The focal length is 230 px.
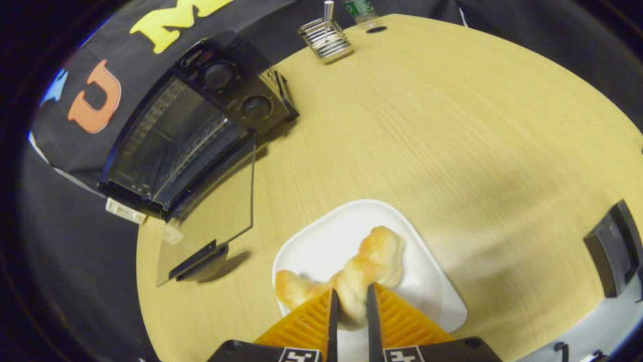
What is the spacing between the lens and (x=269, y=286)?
20.2 centimetres

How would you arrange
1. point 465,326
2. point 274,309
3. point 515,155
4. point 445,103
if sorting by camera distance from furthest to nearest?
point 445,103, point 274,309, point 515,155, point 465,326

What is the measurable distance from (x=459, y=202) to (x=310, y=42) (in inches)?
17.63

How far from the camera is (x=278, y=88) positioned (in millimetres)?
321

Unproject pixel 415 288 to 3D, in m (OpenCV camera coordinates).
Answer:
(0.066, 0.087, 0.133)

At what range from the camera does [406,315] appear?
0.289 ft

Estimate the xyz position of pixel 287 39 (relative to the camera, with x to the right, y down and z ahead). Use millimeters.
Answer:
(-141, -571, 631)

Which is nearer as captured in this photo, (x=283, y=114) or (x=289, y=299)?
(x=289, y=299)

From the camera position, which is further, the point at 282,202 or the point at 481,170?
the point at 282,202

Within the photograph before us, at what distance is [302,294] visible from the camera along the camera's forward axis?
0.14m

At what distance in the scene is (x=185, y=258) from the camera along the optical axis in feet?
1.01

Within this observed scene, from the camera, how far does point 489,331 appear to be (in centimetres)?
8.4

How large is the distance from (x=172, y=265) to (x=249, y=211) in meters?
0.24

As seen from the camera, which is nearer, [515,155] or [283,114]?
[515,155]

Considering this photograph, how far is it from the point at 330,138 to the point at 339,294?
20.0 centimetres

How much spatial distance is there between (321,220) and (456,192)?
0.406 feet

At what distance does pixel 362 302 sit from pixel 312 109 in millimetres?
296

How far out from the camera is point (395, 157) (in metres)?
0.20

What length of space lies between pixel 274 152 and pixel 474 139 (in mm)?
254

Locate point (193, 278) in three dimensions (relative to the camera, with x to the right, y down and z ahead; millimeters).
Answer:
(-175, 138, 232)

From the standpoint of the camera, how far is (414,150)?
0.20 metres

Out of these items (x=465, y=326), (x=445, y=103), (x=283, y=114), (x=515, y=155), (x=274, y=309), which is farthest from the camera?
(x=283, y=114)

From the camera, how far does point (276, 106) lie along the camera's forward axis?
0.30 meters
